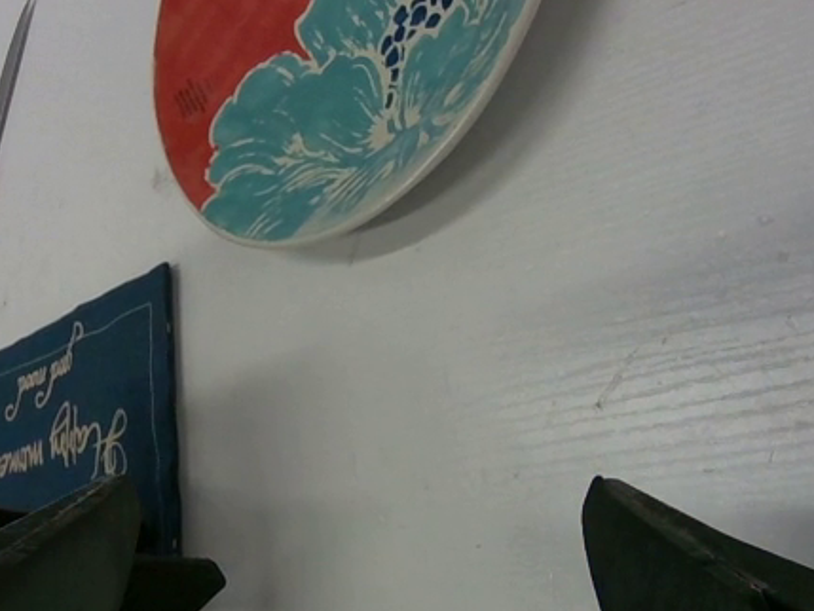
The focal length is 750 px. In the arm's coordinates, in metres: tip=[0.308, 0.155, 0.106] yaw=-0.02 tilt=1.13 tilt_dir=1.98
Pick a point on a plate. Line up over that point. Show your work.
Plate: pixel (344, 69)
Spot straight below the gripper: (590, 482)
Offset right in the picture ≈ -0.089 m
Offset up in the picture ≈ 0.161 m
Picture right, in the arm's axes = (cos(yaw), sin(yaw)) = (cos(-0.02), sin(-0.02)) = (1.000, -0.020)
Picture up, in the arm's axes = (-sin(yaw), cos(yaw)) = (0.020, 1.000)
Move = offset right × picture right + offset up × picture up = -0.089 × (1.000, -0.020) + 0.161 × (0.020, 1.000) = (-0.086, 0.163) m
New position = tip + move = (0.308, 0.155) + (-0.086, 0.163) = (0.222, 0.318) m
Length of the move = √((-0.086)² + 0.163²) = 0.184 m
Lined up to begin with (within 0.02 m)? 0.184 ≥ 0.02, so no
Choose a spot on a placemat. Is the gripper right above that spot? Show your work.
Placemat: pixel (40, 429)
Spot straight below the gripper: (590, 482)
Offset right in the picture ≈ -0.354 m
Offset up in the picture ≈ 0.029 m
Picture right, in the arm's axes = (cos(yaw), sin(yaw)) = (cos(-0.02), sin(-0.02)) = (1.000, -0.020)
Picture up, in the arm's axes = (-sin(yaw), cos(yaw)) = (0.020, 1.000)
Move = offset right × picture right + offset up × picture up = -0.354 × (1.000, -0.020) + 0.029 × (0.020, 1.000) = (-0.353, 0.036) m
New position = tip + move = (0.308, 0.155) + (-0.353, 0.036) = (-0.045, 0.191) m
Length of the move = √((-0.353)² + 0.036²) = 0.355 m
Lined up (within 0.02 m)? 0.355 ≥ 0.02, so no
